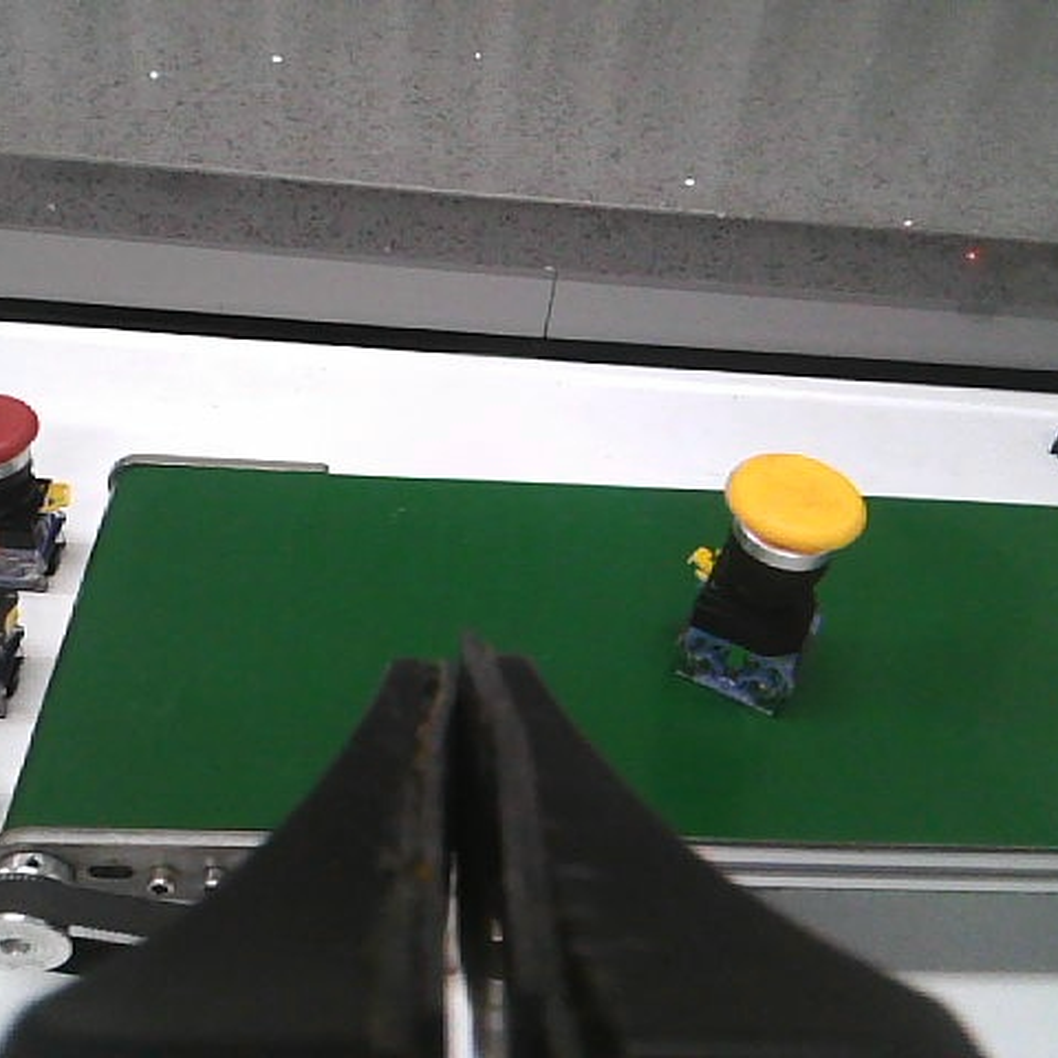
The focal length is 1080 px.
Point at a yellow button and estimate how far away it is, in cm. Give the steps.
Location: (799, 505)
Endpoints: (728, 480), (866, 526)
Span in the image = √((866 − 728)² + (526 − 480)²) = 145 px
Physical span ≈ 4.0 cm
Depth = focal length × physical span ÷ span in the image = 1080 × 4.0 ÷ 145 = 29.8 cm
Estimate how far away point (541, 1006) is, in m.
0.064
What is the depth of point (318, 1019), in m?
0.053
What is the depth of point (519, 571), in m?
0.376
